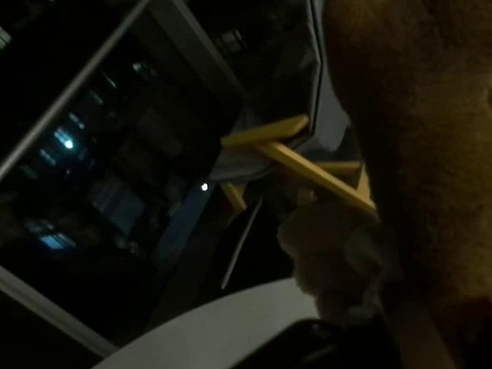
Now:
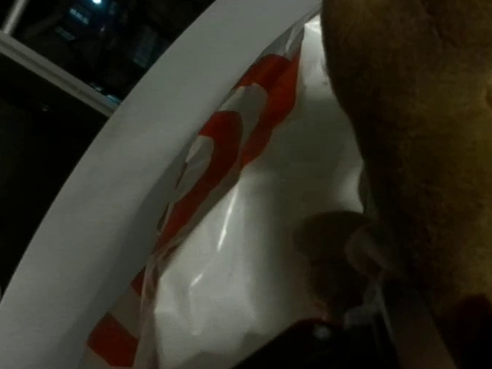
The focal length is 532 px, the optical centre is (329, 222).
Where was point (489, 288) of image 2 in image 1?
on the gripper
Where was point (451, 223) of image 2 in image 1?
moved
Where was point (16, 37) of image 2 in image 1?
out of view
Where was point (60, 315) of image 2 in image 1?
out of view
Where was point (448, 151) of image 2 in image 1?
moved
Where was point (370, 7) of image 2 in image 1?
moved
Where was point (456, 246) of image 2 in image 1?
moved
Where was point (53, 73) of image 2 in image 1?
out of view
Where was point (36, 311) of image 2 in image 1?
out of view
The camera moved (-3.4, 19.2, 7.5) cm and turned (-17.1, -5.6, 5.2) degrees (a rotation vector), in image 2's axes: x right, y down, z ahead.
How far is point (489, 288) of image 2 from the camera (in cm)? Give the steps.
Same point in image 1: it moves with the camera, so can't triangulate
Estimated depth ≈ 11.4 cm
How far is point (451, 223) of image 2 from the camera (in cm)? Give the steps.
Same point in image 1: it moved, so can't triangulate
Estimated depth ≈ 11.3 cm
